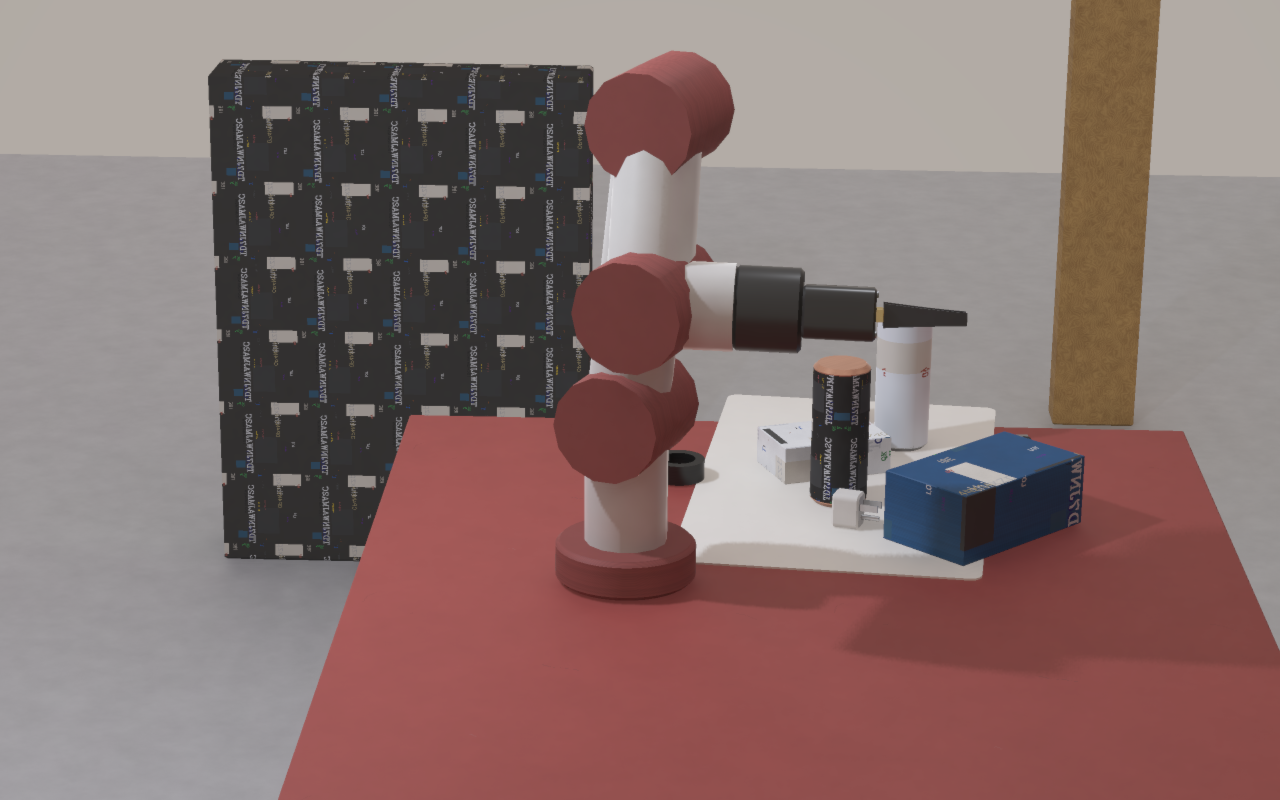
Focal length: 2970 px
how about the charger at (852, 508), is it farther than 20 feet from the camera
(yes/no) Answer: no
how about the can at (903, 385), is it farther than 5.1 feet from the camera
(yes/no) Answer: yes
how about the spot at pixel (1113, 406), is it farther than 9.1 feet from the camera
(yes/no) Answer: yes
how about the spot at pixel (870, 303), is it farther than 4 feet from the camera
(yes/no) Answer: yes
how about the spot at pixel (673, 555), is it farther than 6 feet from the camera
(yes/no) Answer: yes
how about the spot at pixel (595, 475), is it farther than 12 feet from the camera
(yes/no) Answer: no
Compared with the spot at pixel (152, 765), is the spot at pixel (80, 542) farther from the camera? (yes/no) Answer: yes
